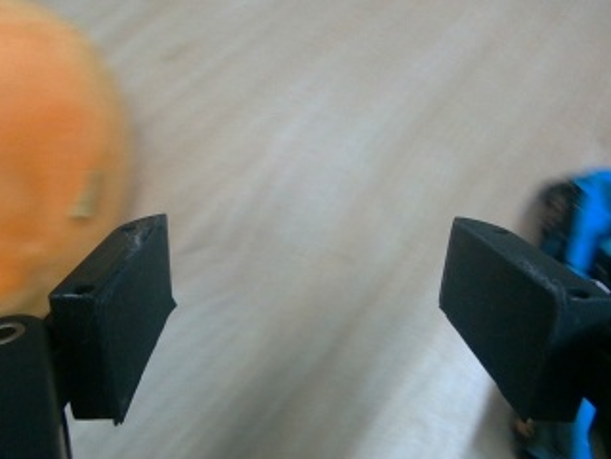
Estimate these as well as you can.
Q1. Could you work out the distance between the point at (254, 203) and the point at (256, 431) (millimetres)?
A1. I'd say 102 mm.

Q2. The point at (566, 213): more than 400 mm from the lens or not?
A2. no

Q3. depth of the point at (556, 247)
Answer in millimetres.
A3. Looks like 177 mm.

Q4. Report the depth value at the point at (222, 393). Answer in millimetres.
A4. It's about 167 mm away.

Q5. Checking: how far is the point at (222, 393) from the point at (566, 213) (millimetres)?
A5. They're about 160 mm apart.

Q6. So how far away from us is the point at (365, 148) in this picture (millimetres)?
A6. 220 mm or so.

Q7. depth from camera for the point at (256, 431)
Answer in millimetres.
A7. Its depth is about 162 mm.

